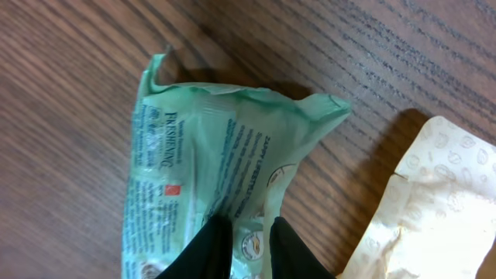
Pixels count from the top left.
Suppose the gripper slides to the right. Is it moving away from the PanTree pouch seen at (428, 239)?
No.
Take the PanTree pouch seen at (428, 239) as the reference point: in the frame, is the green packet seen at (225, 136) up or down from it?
up
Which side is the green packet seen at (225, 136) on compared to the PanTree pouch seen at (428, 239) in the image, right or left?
left
